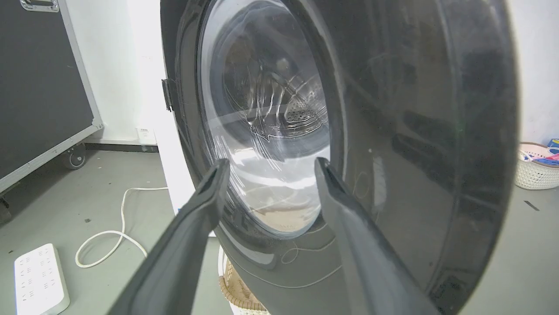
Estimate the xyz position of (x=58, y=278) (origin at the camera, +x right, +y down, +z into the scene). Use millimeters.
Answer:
(-576, 331, 529)

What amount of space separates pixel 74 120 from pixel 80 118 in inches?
1.22

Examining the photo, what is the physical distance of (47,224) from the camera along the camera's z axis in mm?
717

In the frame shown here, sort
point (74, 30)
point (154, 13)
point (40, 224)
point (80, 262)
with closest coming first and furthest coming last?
point (154, 13)
point (80, 262)
point (40, 224)
point (74, 30)

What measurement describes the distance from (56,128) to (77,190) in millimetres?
276

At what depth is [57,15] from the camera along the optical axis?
795mm

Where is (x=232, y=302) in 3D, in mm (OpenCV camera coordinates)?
(-83, 275, 390)

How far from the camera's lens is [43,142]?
80.9 cm

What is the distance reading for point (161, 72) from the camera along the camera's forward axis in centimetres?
41.7

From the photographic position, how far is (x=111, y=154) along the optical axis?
1.15 meters

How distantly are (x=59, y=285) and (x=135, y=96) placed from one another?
0.81m

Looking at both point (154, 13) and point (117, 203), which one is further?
point (117, 203)

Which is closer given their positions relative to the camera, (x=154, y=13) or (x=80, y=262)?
(x=154, y=13)

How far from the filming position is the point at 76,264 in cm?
59.6

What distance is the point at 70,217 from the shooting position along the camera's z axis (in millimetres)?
752

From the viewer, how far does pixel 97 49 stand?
35.92 inches

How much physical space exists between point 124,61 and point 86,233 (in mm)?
726

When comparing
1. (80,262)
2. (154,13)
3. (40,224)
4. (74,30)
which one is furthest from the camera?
(74,30)

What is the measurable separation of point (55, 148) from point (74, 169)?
0.636ft

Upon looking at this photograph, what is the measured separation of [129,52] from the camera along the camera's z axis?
36.19 inches

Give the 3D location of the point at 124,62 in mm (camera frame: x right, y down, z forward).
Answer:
(-688, -407, 941)

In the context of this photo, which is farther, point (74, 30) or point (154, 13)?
point (74, 30)

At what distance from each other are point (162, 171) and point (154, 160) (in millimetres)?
134
